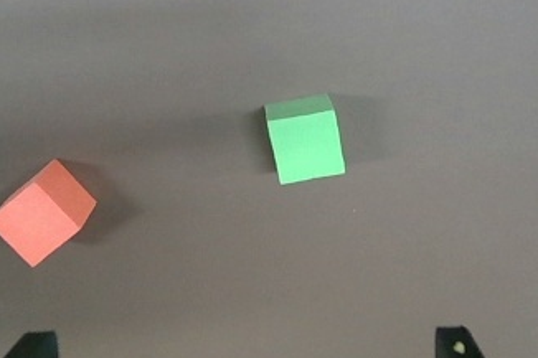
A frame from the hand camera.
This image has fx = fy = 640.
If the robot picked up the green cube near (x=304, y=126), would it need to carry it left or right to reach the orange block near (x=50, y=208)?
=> Left.
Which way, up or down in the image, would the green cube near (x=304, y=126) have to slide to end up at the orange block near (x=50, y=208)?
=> Down.
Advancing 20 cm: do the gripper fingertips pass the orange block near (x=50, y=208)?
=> No.
